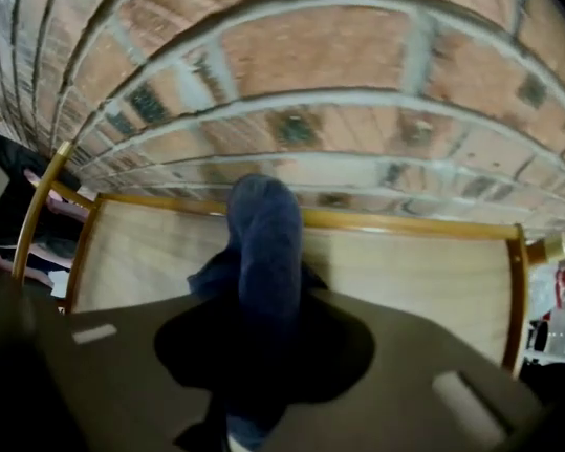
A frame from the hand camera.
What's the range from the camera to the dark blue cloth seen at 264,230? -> The depth is 8.3 centimeters.
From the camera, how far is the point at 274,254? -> Depth: 7.7 centimeters.
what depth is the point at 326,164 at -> Looks like 15.5 centimeters.
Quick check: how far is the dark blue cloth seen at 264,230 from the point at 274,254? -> Somewhere around 1.4 centimeters.
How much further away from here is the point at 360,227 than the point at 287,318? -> 3.7 centimeters behind.
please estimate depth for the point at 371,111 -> 9.0 centimeters or so.
